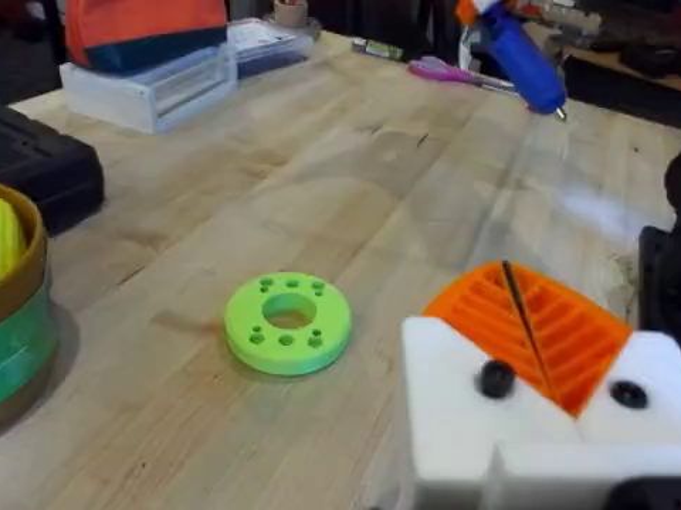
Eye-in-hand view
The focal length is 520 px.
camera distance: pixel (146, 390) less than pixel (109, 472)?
no

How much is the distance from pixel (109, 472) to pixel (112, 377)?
roughly 0.066 m

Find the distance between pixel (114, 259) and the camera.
roughly 0.424 m

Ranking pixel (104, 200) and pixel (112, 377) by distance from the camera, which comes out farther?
pixel (104, 200)

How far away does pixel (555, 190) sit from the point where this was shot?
roughly 0.600 m

